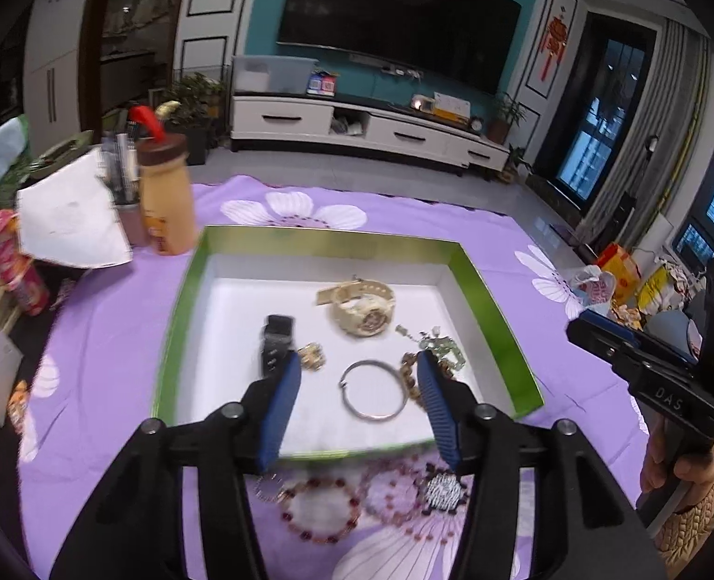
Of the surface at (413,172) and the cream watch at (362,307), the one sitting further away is the surface at (413,172).
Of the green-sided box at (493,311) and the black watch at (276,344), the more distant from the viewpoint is the green-sided box.
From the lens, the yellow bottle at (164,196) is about 25 centimeters away.
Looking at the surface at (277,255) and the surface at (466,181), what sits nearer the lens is the surface at (277,255).
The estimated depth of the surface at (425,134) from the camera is 171 centimeters.
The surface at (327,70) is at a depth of 152 centimeters.
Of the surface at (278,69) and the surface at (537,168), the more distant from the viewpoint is the surface at (537,168).
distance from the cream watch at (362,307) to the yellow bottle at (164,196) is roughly 25 centimeters
